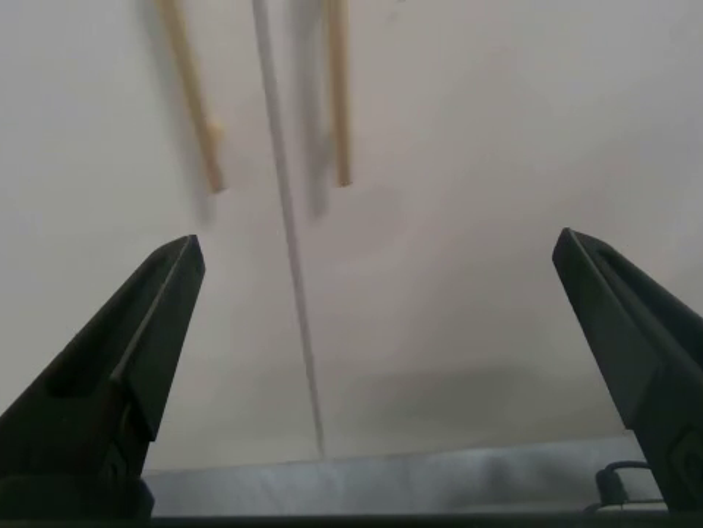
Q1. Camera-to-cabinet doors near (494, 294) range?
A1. Around 39.9 cm.

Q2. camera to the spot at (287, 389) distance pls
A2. Around 47.9 cm.

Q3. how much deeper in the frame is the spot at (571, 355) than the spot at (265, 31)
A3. Around 25.8 cm.

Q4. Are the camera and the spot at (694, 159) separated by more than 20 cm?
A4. Yes.

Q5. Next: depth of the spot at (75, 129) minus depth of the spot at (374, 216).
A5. Around -6.8 cm.

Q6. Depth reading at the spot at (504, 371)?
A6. Around 49.6 cm.

